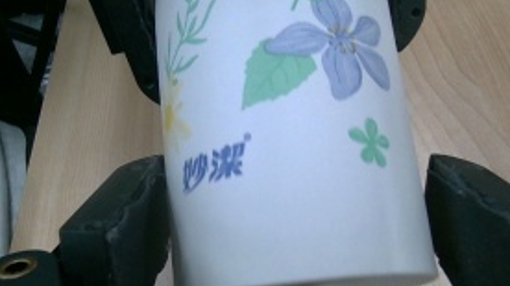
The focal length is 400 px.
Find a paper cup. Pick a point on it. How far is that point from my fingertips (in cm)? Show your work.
Where the fingertips would meet: at (295, 183), depth ≈ 11.2 cm
Paper cup: at (294, 189), depth ≈ 6.9 cm
Forward = object depth - fingertip depth = 6.9 - 11.2 = -4.3 cm
Right of the fingertips ≈ -0.3 cm
Down from the fingertips ≈ -0.2 cm
Distance = sqrt(forward^2 + right^2 + down^2) = sqrt((-4.3)^2 + (-0.3)^2 + (-0.2)^2) = 4.3 cm
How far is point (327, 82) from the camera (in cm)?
7.2
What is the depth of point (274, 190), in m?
0.069
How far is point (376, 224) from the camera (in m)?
0.071
